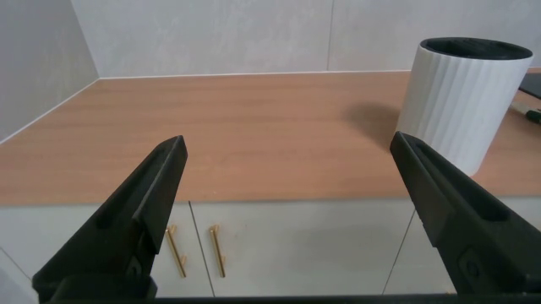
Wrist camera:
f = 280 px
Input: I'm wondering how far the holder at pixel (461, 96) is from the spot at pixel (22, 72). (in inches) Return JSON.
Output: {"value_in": 36.0}
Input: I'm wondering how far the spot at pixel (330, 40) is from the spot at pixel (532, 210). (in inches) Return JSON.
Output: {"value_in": 26.9}
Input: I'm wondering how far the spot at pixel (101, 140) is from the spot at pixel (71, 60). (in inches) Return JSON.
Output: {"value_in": 15.8}
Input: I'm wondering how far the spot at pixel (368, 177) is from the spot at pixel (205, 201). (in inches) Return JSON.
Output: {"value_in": 10.8}
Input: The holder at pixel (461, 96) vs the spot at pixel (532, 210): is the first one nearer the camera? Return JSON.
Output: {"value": true}
